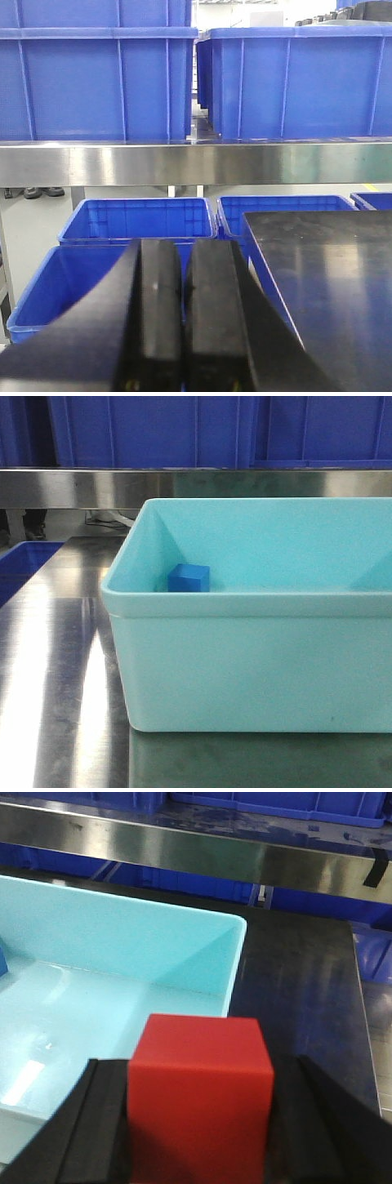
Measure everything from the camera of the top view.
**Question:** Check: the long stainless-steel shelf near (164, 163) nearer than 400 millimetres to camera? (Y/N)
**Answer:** N

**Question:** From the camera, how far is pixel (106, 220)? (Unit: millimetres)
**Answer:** Approximately 1326 millimetres.

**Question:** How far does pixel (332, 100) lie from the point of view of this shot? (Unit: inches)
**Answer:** I'd estimate 24.1 inches.

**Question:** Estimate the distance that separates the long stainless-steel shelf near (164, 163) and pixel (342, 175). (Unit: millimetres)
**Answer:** Looks like 252 millimetres.

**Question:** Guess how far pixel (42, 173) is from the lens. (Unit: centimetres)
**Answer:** It's about 55.2 centimetres away.

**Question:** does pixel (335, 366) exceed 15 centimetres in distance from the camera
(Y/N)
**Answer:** Y

